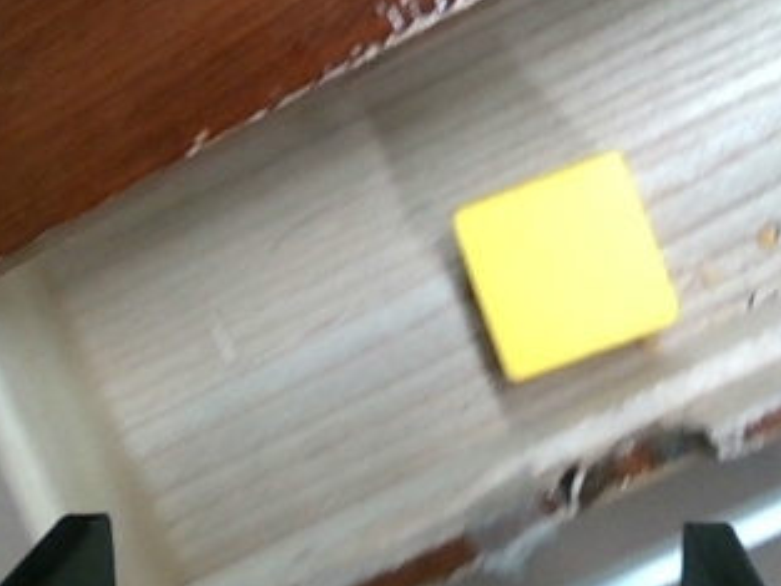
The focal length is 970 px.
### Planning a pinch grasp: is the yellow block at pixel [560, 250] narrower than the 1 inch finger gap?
No

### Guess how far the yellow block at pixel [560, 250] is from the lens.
26 centimeters.

